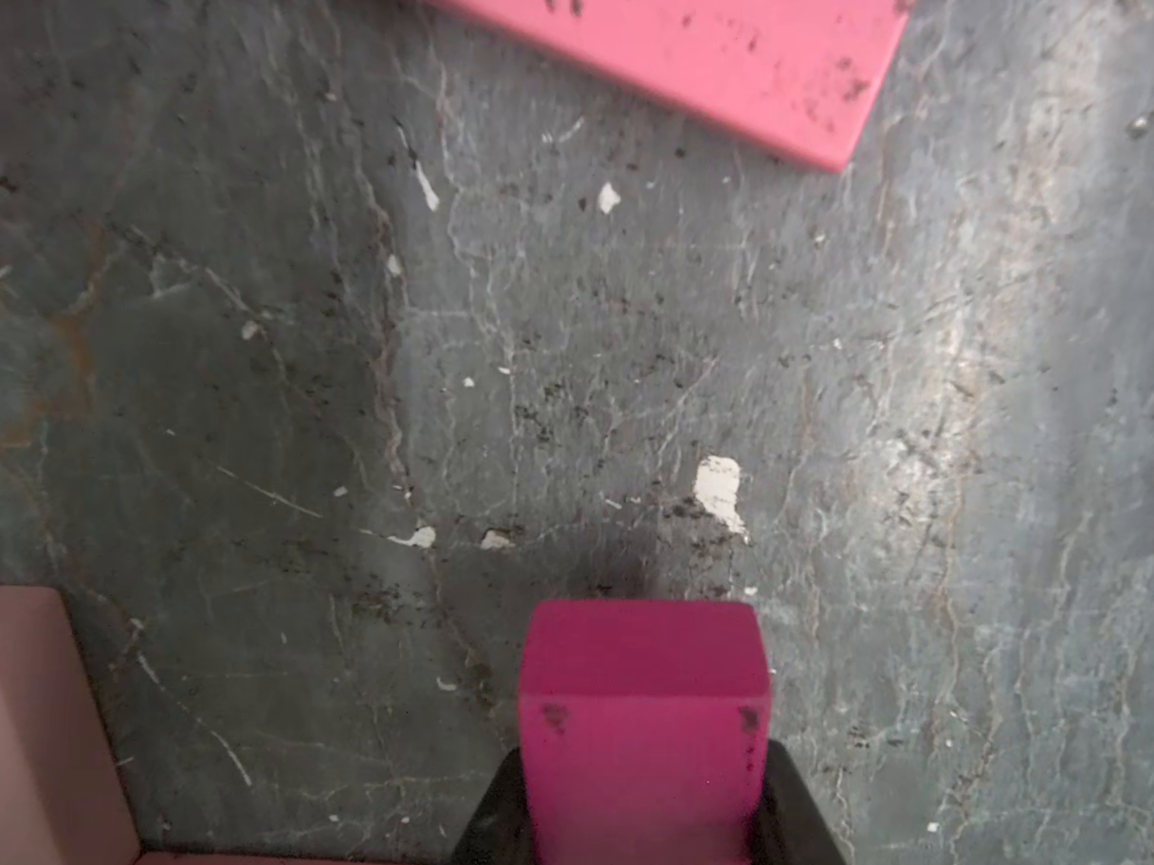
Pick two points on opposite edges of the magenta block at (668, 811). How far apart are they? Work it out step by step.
True span ≈ 2.7 cm
Endpoints: (530, 811), (756, 811)
Apparent span = 756 - 530 = 226 px
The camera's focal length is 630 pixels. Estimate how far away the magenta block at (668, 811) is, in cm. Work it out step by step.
Depth = focal length · true span / apparent span = 630 · 2.7 / 226 = 7.5 cm
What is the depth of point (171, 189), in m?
0.09
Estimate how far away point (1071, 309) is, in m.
0.09
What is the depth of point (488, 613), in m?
0.11
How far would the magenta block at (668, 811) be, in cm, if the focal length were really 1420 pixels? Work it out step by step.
Depth = focal length · true span / apparent span = 1420 · 2.7 / 226 = 17.0 cm
